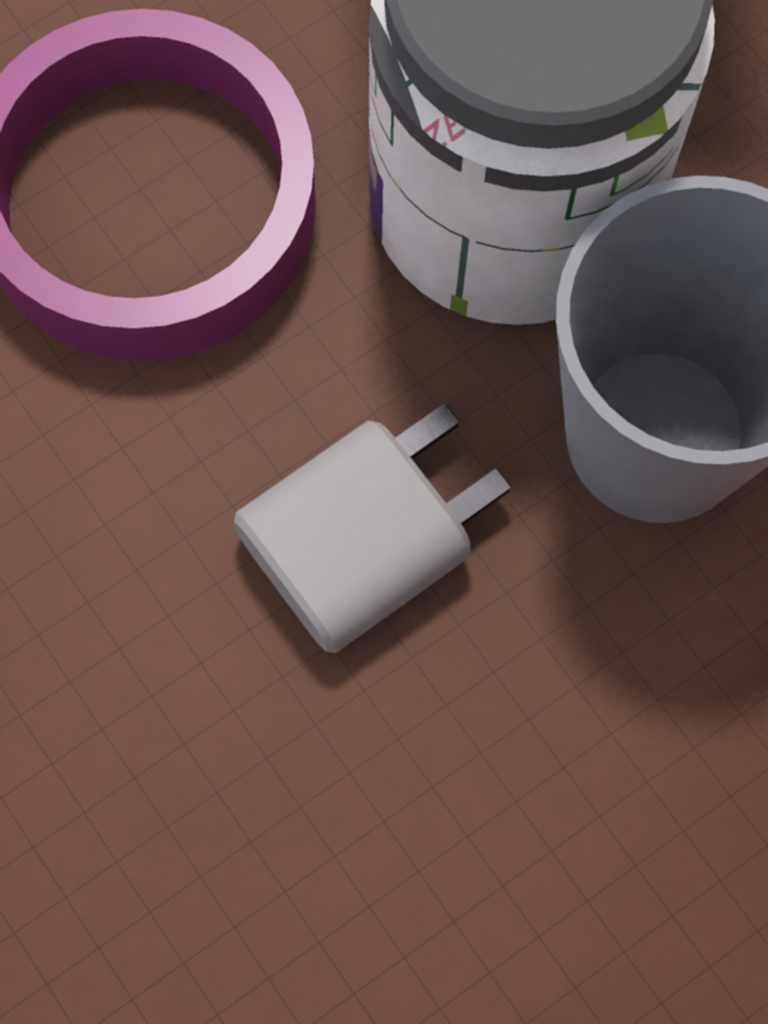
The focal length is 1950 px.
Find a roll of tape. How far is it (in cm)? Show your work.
Position in the image: (186, 61)
Edge pixels: (158, 10), (158, 359)
Size in pixels = 359 - 10 = 349 px
Real size ≈ 9.5 cm
Depth = focal length * real size / size in pixels = 1950 * 9.5 / 349 = 53.1 cm
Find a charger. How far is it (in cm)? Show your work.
Position in the image: (362, 528)
Edge pixels: (329, 447), (428, 586)
Size in pixels = sqrt((428 - 329)^2 + (586 - 447)^2) = 171 px
Real size ≈ 4.4 cm
Depth = focal length * real size / size in pixels = 1950 * 4.4 / 171 = 50.2 cm
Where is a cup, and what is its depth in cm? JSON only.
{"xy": [668, 347], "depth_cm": 51.8}
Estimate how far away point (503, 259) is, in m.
0.481
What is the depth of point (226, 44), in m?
0.524
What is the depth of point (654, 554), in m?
0.510
